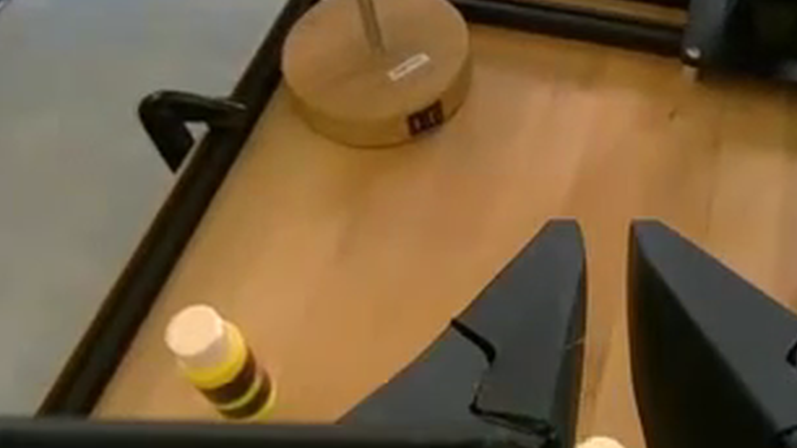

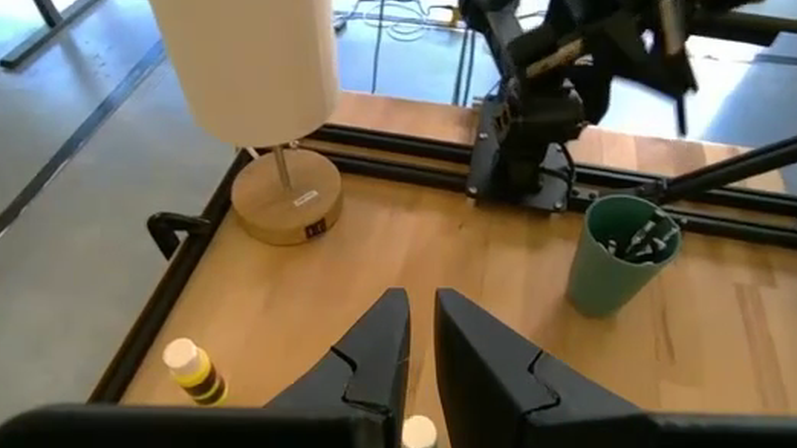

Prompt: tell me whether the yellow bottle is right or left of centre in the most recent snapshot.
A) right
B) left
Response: B)

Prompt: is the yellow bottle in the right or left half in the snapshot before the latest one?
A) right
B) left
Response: B)

